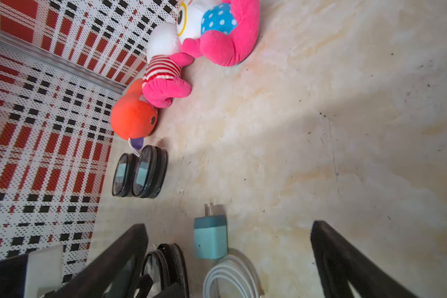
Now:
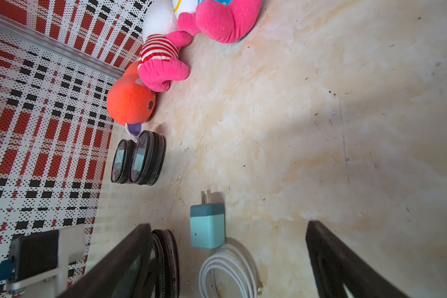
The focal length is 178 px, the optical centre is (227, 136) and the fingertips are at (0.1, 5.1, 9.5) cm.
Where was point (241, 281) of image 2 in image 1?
[244, 290]
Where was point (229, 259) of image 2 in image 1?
[232, 268]
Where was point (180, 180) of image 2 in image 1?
[182, 193]
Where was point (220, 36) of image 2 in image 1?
[222, 61]
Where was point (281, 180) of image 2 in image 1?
[279, 192]
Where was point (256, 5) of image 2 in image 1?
[253, 34]
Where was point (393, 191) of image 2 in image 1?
[376, 202]
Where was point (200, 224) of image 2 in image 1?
[203, 236]
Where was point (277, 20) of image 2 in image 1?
[273, 47]
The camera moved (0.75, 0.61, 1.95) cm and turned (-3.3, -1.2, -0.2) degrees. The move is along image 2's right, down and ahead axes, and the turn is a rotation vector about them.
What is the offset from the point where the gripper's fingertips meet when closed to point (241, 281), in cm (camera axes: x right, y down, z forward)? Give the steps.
In image 1: (244, 290)
Lens distortion: small
With the camera's turn undone = (244, 290) rotated by (3.3, 1.2, 0.2) degrees = (246, 273)
Parallax in y = 273 - 281 = -8 px, too small to triangulate
Depth by eye ≈ 17.3 cm
Right of the camera ≈ 1.4 cm
Down from the camera ≈ 13.2 cm
Offset = (right, down, depth) - fingertips = (1.4, 13.2, 17.3) - (0.1, 5.1, 9.5) = (1.3, 8.1, 7.8) cm
Would the fingertips close on that exact spot? no
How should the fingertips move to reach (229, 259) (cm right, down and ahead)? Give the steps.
In image 1: (232, 268)
Lens distortion: small
With the camera's turn undone = (232, 268) rotated by (3.3, 1.2, 0.2) degrees = (235, 253)
Parallax in x = 235 - 229 = 6 px, too small to triangulate
Depth by eye ≈ 18.6 cm
Right of the camera ≈ 0.3 cm
Down from the camera ≈ 12.0 cm
Offset = (right, down, depth) - fingertips = (0.3, 12.0, 18.6) - (0.1, 5.1, 9.5) = (0.2, 6.9, 9.1) cm
Would the fingertips close on that exact spot? no
